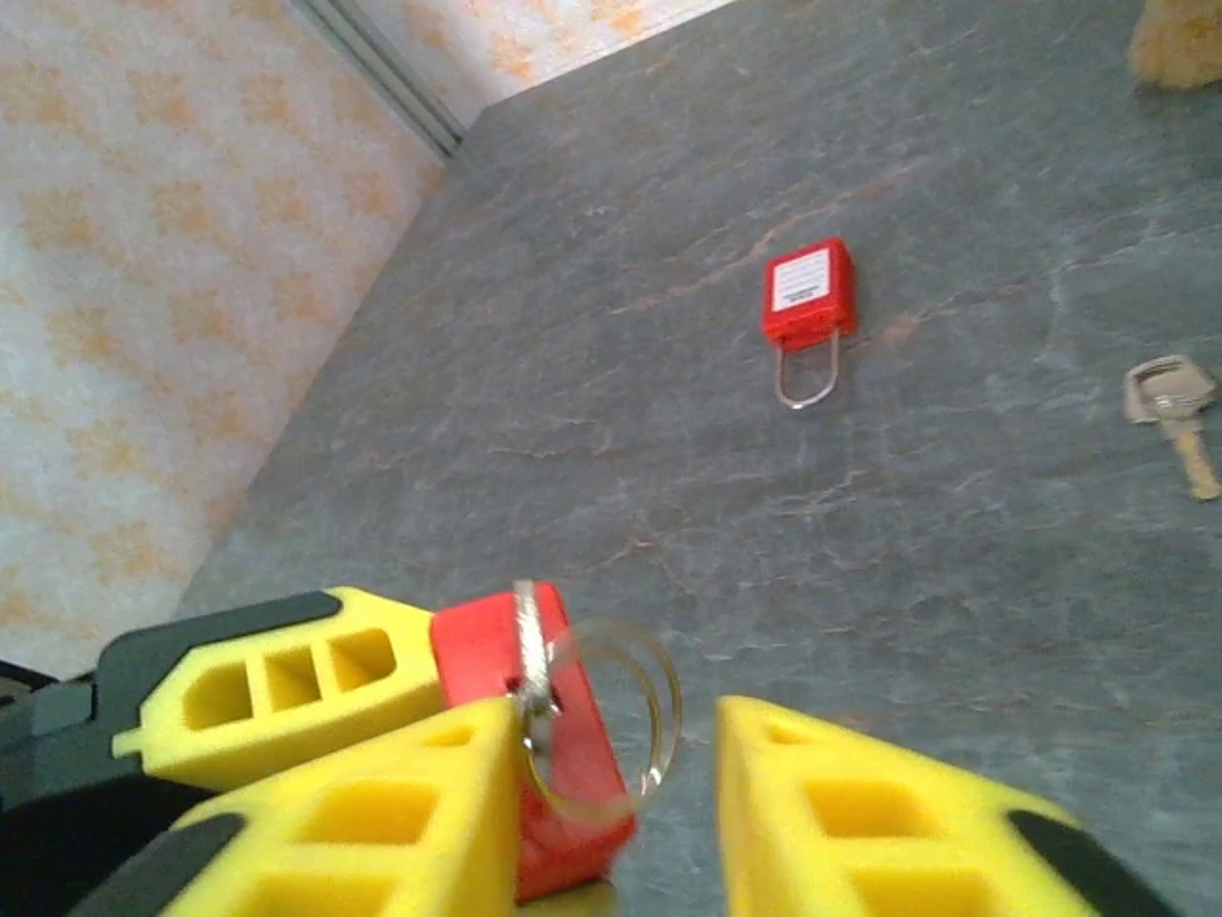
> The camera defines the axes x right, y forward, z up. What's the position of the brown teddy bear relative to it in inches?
8.4, 11.1, 6.2
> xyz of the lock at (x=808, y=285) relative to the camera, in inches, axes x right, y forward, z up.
3.4, 13.4, 3.0
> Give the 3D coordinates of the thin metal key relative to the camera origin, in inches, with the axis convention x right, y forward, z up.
7.1, 9.5, 0.8
